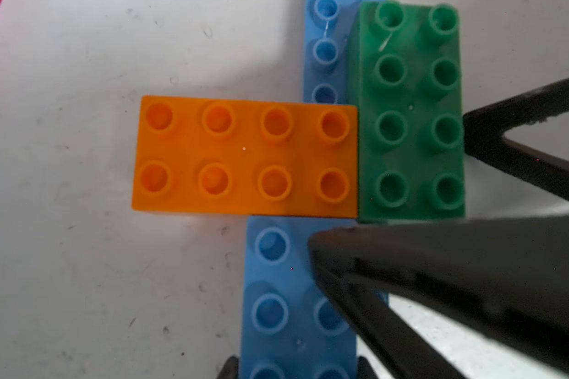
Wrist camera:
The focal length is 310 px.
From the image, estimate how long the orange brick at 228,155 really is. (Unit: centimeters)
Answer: Roughly 6.2 cm at its longest.
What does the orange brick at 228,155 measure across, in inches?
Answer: roughly 1.2 in
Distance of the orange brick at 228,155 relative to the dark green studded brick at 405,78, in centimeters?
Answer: They're about 5.5 cm apart.
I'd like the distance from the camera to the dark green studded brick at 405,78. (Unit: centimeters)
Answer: 8.9 cm, roughly.
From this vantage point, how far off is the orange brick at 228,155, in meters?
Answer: 0.087 m or so.
